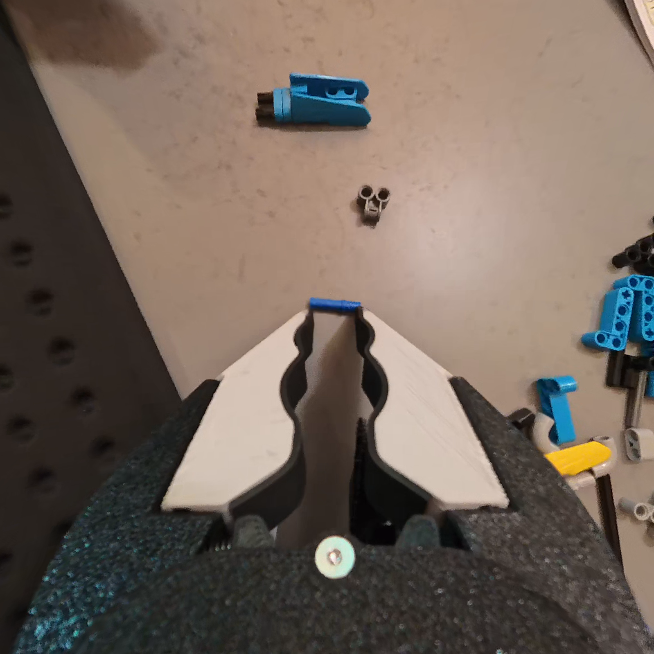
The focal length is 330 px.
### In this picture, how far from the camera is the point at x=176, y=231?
Approximately 16.3 cm.

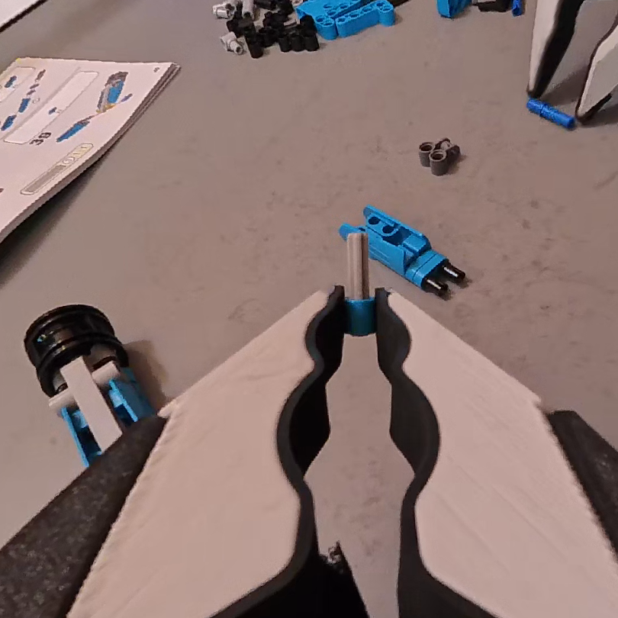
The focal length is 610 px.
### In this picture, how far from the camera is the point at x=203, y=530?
Approximately 7.5 cm.

